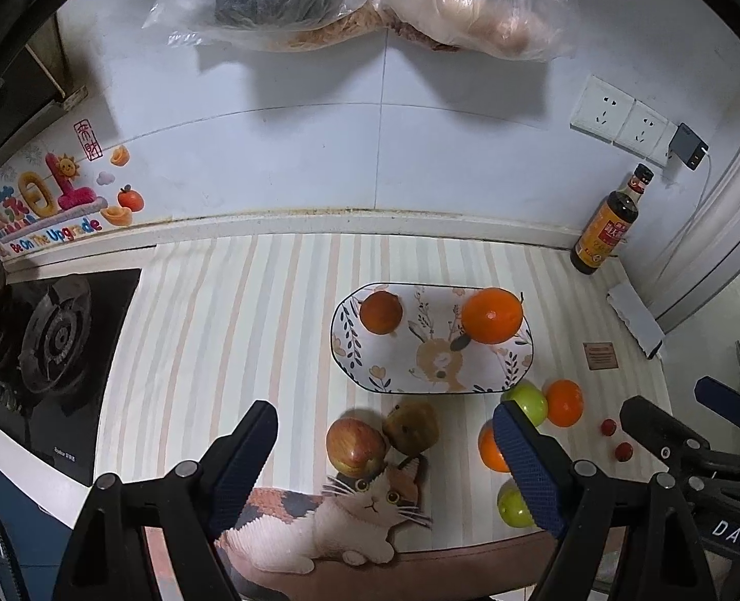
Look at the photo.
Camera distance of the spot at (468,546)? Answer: 27.7 cm
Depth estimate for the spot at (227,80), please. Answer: 29.0 cm
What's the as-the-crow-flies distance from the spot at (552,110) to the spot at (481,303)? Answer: 28.9 cm
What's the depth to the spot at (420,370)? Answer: 39.3 cm
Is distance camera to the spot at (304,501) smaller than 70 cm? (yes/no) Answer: yes
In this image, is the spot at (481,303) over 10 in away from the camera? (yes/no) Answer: yes
